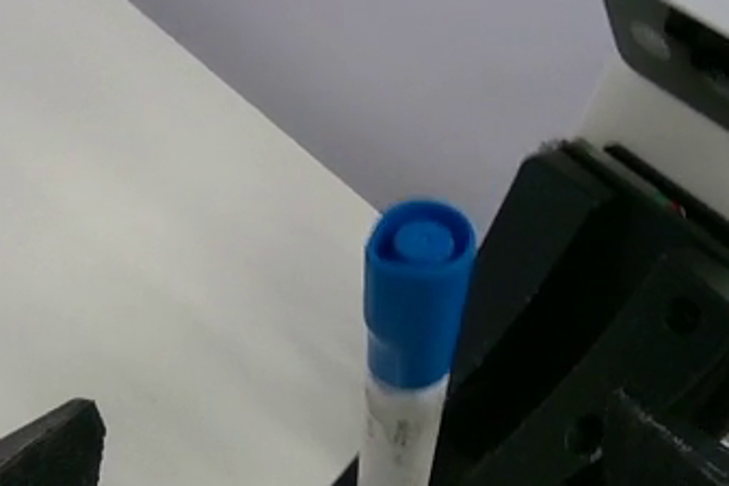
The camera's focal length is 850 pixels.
<question>what is distance of the dark blue pen cap to the camera
Tell me briefly.</question>
<answer>12.3 cm from the camera.</answer>
<question>Is the dark blue pen cap more than 2.6 cm wide, edge to edge? Yes or no?</question>
<answer>no</answer>
